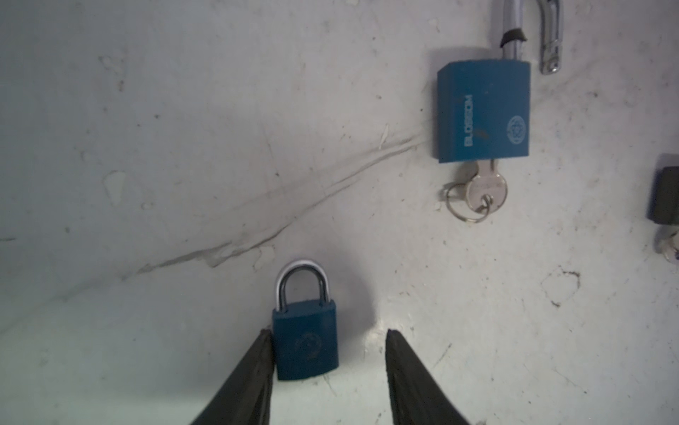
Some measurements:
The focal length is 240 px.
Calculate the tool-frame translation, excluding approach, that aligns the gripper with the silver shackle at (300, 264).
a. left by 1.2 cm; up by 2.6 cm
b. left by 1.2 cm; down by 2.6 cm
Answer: a. left by 1.2 cm; up by 2.6 cm
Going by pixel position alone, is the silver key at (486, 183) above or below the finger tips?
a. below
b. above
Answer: b. above
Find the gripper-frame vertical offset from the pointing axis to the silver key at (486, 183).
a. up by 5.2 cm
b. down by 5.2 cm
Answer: a. up by 5.2 cm
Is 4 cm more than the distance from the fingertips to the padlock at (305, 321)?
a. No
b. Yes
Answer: b. Yes
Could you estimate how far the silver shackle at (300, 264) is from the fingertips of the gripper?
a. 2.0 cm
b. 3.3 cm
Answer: b. 3.3 cm
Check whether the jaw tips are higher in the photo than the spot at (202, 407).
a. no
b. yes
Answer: b. yes
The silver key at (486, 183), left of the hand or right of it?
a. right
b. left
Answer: a. right
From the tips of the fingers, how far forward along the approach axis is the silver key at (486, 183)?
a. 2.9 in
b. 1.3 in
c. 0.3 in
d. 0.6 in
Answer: b. 1.3 in
